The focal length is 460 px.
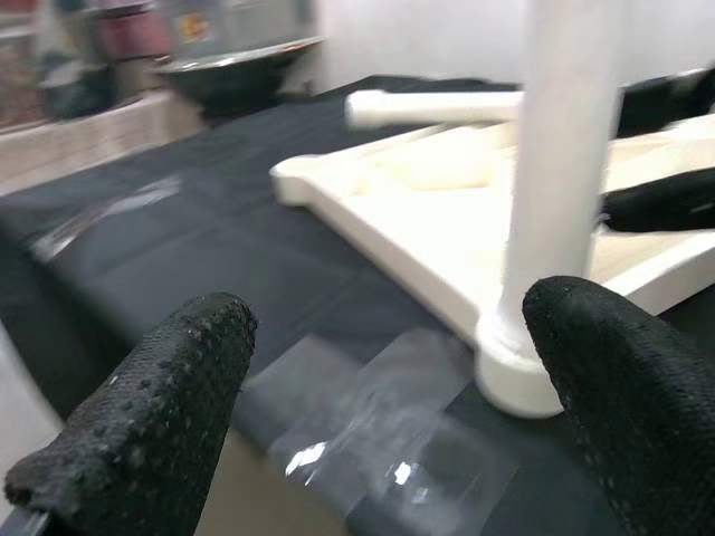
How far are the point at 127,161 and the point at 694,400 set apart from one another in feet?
2.712

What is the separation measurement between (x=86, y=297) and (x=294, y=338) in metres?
0.240

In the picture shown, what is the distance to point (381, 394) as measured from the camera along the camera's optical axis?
25.7 cm

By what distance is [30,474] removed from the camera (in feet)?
0.175

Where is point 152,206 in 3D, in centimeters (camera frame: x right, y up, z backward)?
(-24.5, 8.3, -52.2)

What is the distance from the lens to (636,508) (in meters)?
0.068

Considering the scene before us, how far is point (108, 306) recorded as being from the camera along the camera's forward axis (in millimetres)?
385

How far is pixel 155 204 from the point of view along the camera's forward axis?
0.524 metres

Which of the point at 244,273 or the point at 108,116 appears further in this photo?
the point at 108,116

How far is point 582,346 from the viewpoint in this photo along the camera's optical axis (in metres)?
0.080

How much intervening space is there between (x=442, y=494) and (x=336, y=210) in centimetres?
26.8

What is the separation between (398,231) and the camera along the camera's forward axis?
0.349 m

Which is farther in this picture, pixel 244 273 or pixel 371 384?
pixel 244 273

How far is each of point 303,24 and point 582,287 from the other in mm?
1161

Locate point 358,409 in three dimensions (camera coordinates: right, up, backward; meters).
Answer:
(-0.002, -0.074, -0.251)

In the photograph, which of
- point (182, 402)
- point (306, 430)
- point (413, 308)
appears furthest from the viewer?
point (413, 308)

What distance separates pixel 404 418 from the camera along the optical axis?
0.241m

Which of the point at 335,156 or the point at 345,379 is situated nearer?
the point at 345,379

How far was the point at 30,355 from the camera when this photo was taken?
74.9 cm

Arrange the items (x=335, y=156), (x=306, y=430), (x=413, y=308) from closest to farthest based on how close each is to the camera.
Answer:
(x=306, y=430) < (x=413, y=308) < (x=335, y=156)

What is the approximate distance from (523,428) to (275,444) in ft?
0.426

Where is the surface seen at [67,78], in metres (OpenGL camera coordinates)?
(-0.669, 0.453, -1.004)
